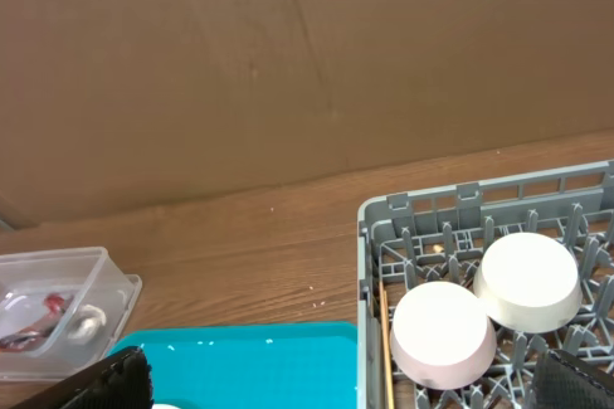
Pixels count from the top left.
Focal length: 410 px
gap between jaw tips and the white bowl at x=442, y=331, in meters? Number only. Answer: 0.355
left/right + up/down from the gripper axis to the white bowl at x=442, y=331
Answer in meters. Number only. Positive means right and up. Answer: 0.102, -0.209
